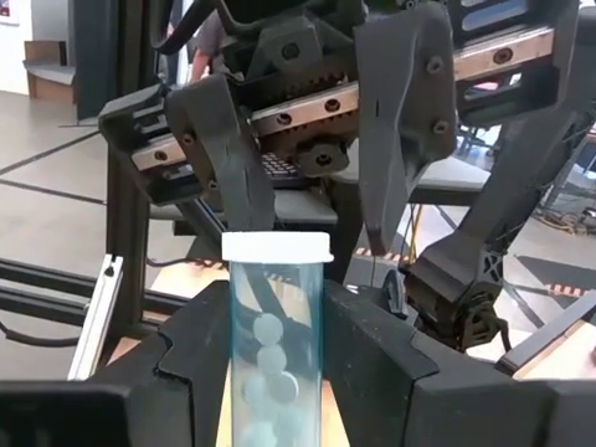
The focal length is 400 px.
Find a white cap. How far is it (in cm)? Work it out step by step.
Pixel: (255, 247)
Endpoints: (222, 247), (328, 247)
Apparent size = 328 - 222 = 106 px
Actual size ≈ 2.5 cm
Depth = focal length · actual size / apparent size = 400 · 2.5 / 106 = 9.4 cm
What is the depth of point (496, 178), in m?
0.39
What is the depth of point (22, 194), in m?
2.67
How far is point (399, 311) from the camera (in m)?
0.55
